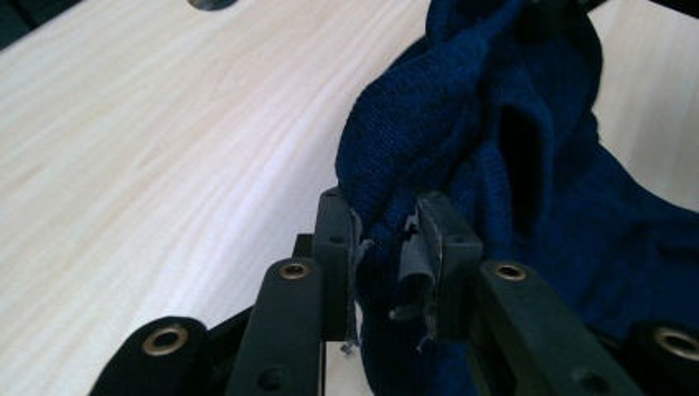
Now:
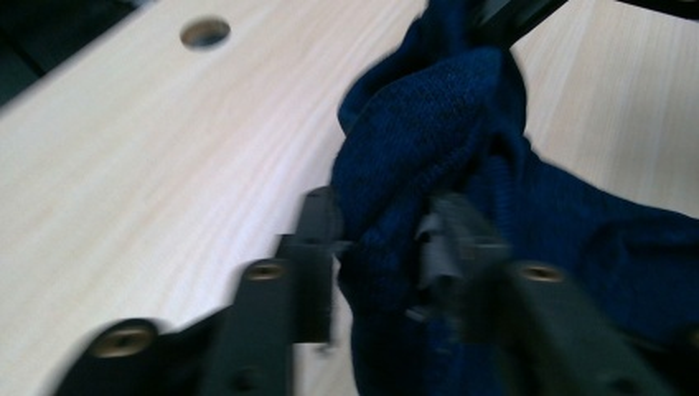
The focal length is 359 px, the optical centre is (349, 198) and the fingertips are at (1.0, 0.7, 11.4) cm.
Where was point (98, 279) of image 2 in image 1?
[87, 246]
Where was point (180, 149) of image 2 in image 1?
[181, 114]
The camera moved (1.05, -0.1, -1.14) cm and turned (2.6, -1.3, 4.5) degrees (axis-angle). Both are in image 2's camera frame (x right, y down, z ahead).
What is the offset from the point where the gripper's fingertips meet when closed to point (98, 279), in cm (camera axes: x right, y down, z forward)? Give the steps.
In image 1: (87, 246)
Lens distortion: small
With the camera's turn undone = (87, 246) rotated by (-2.6, 1.3, -4.5) degrees = (102, 282)
Disparity in x = 102 - 98 = 4 px, too small to triangulate
Depth ~ 23.5 cm
Right of the camera ~ -16.7 cm
Down from the camera ~ 5.4 cm
Offset = (right, down, depth) - fingertips = (-16.7, 5.4, 23.5) - (1.0, 0.7, 11.4) = (-17.7, 4.7, 12.1) cm
Would closing now pinch that exact spot? no
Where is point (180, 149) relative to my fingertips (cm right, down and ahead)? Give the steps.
In image 1: (181, 114)
Lens distortion: small
With the camera's turn undone = (181, 114) rotated by (-2.6, 1.3, -4.5) degrees = (187, 145)
Disparity in x = 187 - 180 = 7 px, too small to triangulate
Depth ~ 28.7 cm
Right of the camera = (x - centre x) * depth / focal length = (180 - 349) * 28.7 / 359 = -13.5 cm
Down from the camera = (y - centre y) * depth / focal length = (149 - 198) * 28.7 / 359 = -3.9 cm
Offset = (right, down, depth) - fingertips = (-13.5, -3.9, 28.7) - (1.0, 0.7, 11.4) = (-14.5, -4.6, 17.3) cm
Would closing now pinch that exact spot? no
